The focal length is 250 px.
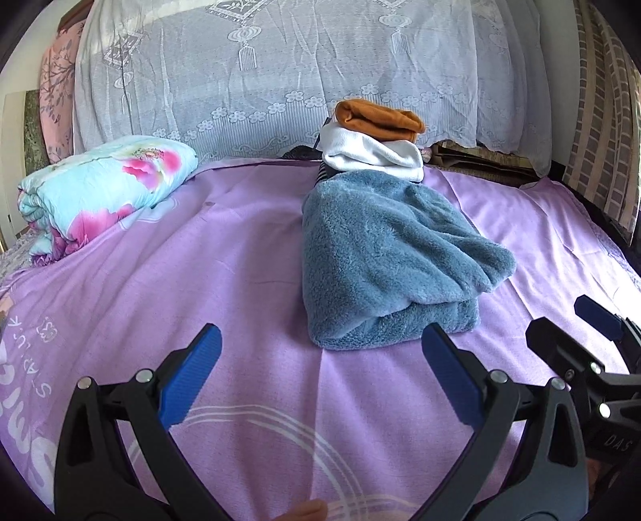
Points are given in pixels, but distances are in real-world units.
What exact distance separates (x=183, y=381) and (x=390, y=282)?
13.2cm

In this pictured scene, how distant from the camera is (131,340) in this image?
14.6cm

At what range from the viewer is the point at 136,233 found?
307 mm

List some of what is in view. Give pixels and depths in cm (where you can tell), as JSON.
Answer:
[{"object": "bed", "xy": [224, 256], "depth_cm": 25.7}, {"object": "white lace cover", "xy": [280, 68]}, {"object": "rolled floral quilt", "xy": [100, 188]}, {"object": "blue fleece garment", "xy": [385, 256], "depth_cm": 17.1}]

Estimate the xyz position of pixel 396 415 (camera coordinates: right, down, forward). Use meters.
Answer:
(0.049, 0.103, 0.129)

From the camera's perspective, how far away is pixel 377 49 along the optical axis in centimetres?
49.4

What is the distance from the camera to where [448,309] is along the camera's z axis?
17.5 cm

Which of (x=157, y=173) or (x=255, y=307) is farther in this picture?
(x=157, y=173)

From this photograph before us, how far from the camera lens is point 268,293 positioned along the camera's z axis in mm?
219

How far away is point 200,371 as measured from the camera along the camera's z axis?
8.5 centimetres

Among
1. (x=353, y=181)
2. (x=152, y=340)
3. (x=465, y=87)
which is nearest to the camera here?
(x=152, y=340)

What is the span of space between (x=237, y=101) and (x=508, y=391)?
76.9 centimetres

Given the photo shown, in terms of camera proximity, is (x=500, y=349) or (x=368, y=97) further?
(x=368, y=97)

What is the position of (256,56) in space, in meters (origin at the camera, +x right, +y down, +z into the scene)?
(-0.180, -0.557, 0.506)

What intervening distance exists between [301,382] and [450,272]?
0.133 meters

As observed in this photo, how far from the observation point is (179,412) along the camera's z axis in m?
0.063

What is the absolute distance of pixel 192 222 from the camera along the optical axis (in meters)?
0.292

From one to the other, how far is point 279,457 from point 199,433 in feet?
0.172
